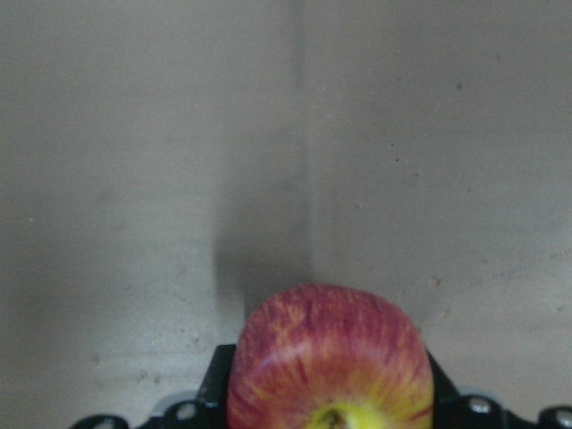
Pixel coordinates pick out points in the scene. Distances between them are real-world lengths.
Pixel (387, 335) and pixel (445, 206) sit about 7.0 cm from each other.
Comparing pixel (387, 335) with pixel (272, 80), the nearer to the camera is pixel (387, 335).
The distance separating pixel (518, 239) and pixel (3, 25) is roughly 21.3 cm.
Pixel (506, 281) lies at roughly 16.9 cm from the camera.
The distance between the lens and pixel (3, 25) is 15.0 cm.
The segment joining pixel (479, 391) and pixel (506, 281) has a length of 4.8 cm.
The distance between the camera and pixel (518, 239) comes out to 16.7 cm.
Pixel (479, 391) is at a depth of 17.3 cm.
